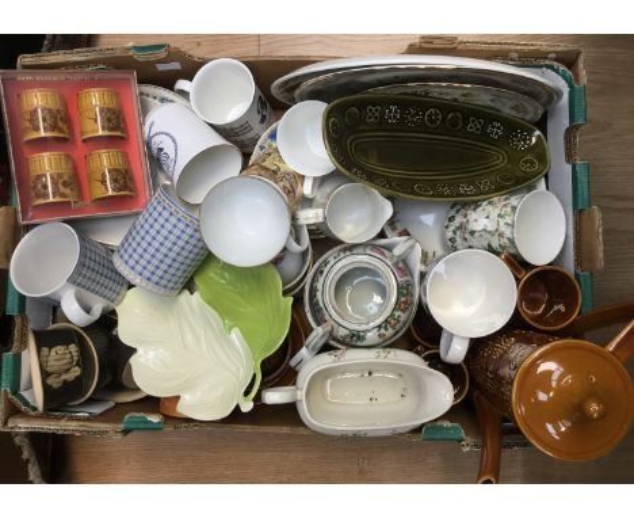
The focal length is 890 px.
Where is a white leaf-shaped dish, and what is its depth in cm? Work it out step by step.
Position in the image: (186, 353)
Edge pixels: (125, 297), (248, 410)
Size in the image = sqrt((248 - 125)**2 + (410 - 297)**2) = 167 px
True size ~ 16.3 cm
Depth = focal length * true size / size in the image = 890 * 16.3 / 167 = 86.9 cm
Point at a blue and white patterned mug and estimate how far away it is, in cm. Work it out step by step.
Position in the image: (67, 271)
Edge pixels: (18, 244), (119, 301)
Size in the image = sqrt((119 - 18)**2 + (301 - 244)**2) = 116 px
True size ~ 11.5 cm
Depth = focal length * true size / size in the image = 890 * 11.5 / 116 = 88.2 cm
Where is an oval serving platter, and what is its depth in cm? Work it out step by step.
Position in the image: (432, 147)
Edge pixels: (324, 133), (549, 163)
Size in the image = sqrt((549 - 324)**2 + (163 - 133)**2) = 227 px
True size ~ 23.3 cm
Depth = focal length * true size / size in the image = 890 * 23.3 / 227 = 91.4 cm
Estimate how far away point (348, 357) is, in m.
0.83
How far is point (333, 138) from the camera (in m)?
0.86
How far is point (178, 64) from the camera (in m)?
0.92
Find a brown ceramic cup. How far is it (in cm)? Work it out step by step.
Position in the image: (545, 294)
Edge pixels: (501, 254), (572, 320)
Size in the image = sqrt((572 - 501)**2 + (320 - 254)**2) = 97 px
True size ~ 9.8 cm
Depth = focal length * true size / size in the image = 890 * 9.8 / 97 = 89.9 cm
